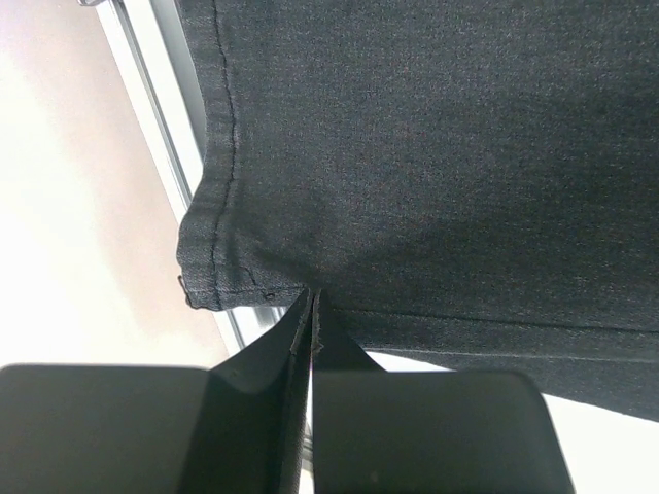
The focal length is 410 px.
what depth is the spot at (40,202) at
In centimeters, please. 21 cm or so.
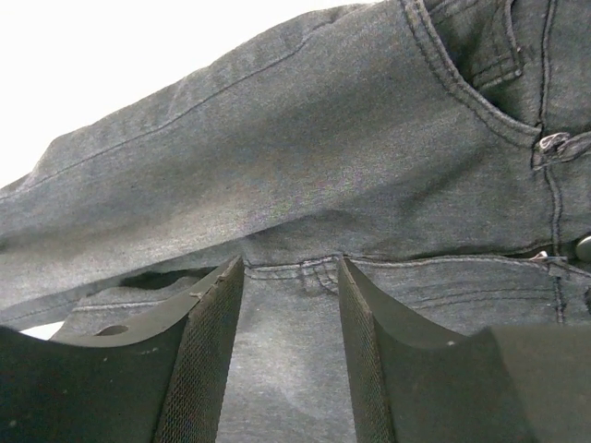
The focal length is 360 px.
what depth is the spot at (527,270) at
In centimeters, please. 19 cm or so.
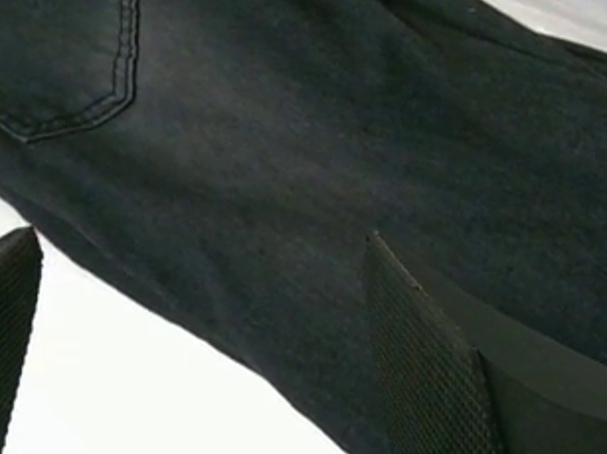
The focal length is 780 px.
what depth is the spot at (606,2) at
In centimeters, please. 29 cm or so.
